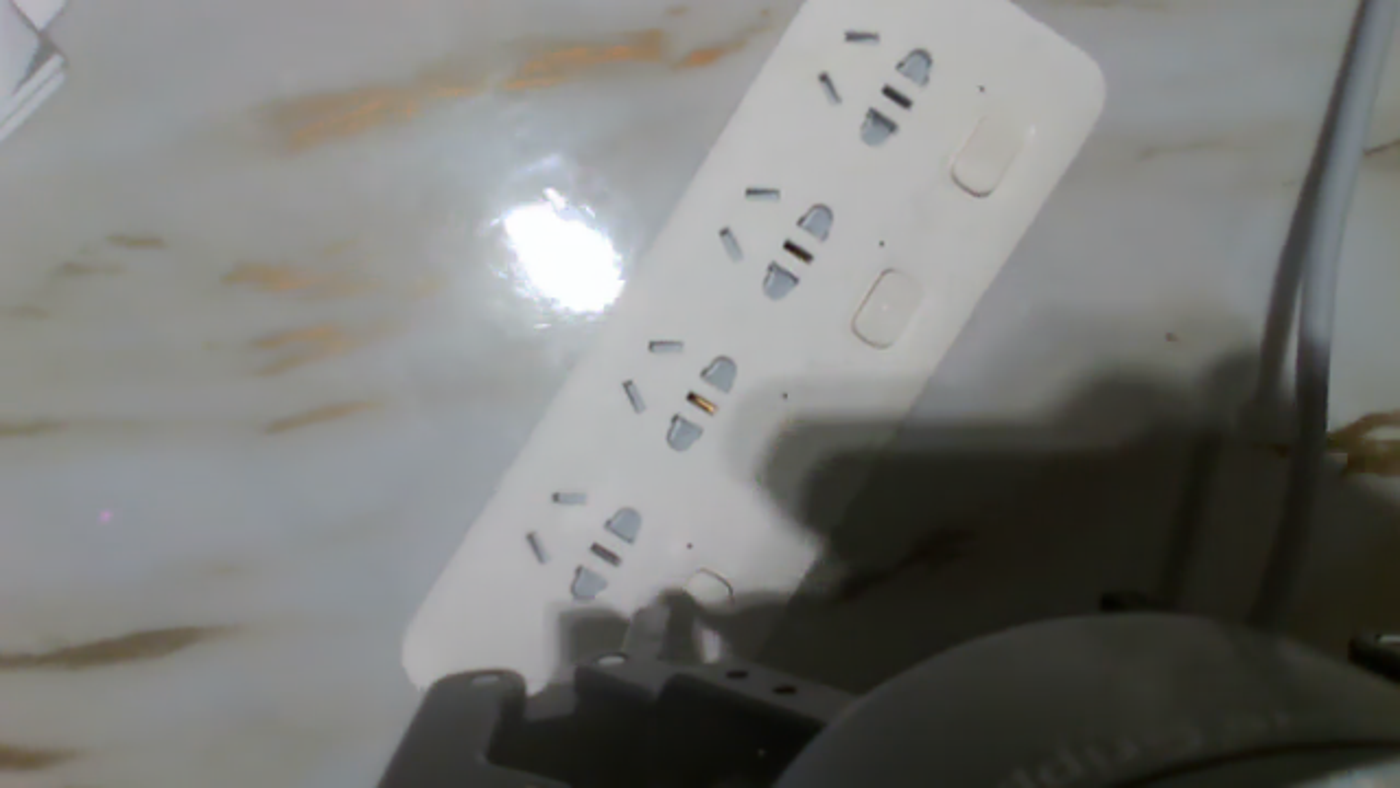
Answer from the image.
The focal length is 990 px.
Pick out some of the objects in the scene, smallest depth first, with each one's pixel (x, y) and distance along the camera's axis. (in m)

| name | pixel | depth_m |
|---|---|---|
| white power strip | [887, 160] | 0.231 |
| white cable | [1339, 152] | 0.262 |

